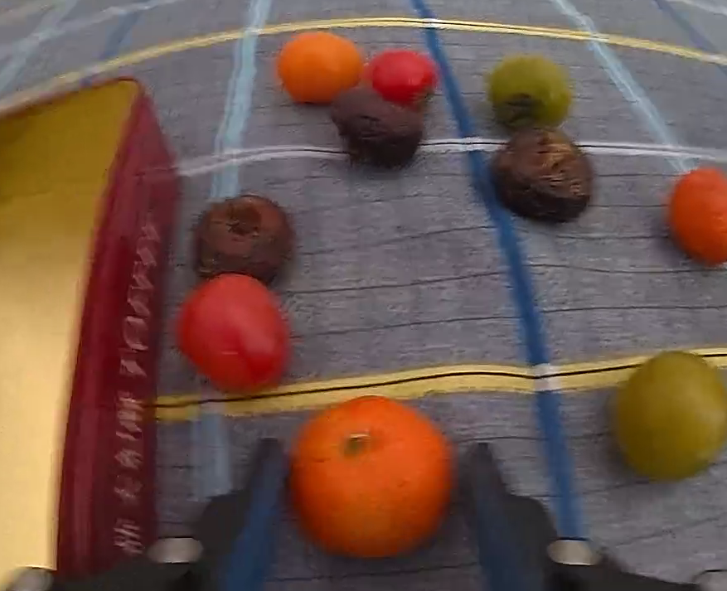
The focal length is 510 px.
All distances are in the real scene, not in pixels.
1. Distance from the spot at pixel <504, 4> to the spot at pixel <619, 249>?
21.1 centimeters
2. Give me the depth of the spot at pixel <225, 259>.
15.6 centimeters
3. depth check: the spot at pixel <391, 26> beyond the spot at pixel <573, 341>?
Yes
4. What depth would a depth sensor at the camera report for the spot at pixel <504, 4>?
28.9 centimeters
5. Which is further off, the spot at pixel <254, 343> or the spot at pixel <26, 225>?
The spot at pixel <26, 225>
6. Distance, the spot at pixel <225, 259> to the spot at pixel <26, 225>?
11.9 centimeters
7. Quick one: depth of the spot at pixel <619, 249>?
17.3 centimeters
